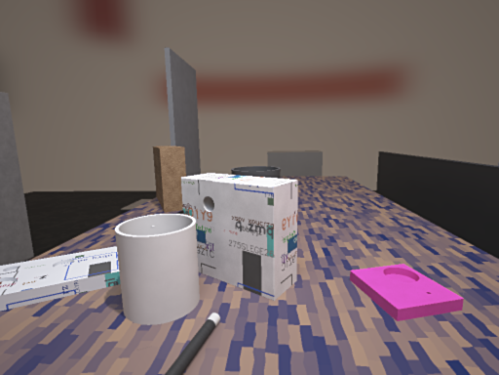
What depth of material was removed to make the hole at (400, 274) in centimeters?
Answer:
0.9
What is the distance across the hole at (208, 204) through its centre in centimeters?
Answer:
2.0
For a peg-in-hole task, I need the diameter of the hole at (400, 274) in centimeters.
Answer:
3.8
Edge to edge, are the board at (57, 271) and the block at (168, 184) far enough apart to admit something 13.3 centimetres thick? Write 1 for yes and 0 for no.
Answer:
1
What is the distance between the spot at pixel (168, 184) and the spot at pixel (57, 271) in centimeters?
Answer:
36.3
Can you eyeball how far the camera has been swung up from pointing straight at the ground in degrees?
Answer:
80
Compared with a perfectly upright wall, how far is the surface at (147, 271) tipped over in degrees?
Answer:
0
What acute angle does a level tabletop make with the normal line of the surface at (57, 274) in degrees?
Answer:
90
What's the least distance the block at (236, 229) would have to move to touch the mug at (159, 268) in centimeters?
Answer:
3.1
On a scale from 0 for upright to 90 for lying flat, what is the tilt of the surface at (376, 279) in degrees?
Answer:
90
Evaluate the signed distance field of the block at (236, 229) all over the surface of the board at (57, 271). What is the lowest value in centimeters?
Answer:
6.9
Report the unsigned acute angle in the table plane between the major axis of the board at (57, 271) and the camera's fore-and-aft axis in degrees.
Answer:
64
